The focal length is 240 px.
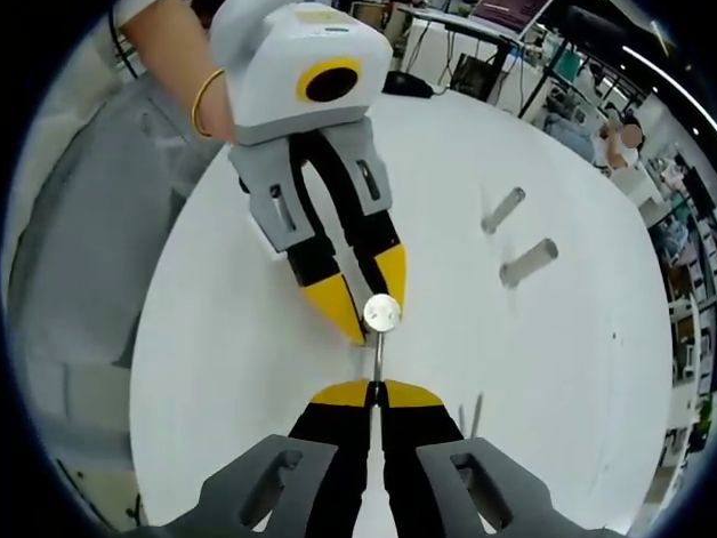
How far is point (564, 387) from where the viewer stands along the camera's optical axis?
16.4 centimetres

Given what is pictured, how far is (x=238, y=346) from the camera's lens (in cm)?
16.4

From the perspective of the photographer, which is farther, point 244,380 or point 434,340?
point 434,340

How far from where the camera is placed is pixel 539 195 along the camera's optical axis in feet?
0.90

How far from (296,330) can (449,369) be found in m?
0.12

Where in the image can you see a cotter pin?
(380,360)

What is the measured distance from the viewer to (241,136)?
0.306 ft

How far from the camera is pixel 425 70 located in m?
1.26

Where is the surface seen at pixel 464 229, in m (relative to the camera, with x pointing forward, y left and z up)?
(0.227, -0.107, 0.041)

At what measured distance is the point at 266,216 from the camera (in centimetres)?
11.2

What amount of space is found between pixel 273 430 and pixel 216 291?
120 mm

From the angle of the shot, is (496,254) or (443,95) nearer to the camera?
(496,254)

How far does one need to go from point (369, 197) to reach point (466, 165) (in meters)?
0.21

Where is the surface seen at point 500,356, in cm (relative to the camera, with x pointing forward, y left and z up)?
(17.7, -12.5, -7.8)

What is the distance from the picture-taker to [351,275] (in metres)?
0.20

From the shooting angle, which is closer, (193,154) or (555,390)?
(555,390)

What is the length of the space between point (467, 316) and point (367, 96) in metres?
0.18

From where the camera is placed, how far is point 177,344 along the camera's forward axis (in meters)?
0.16
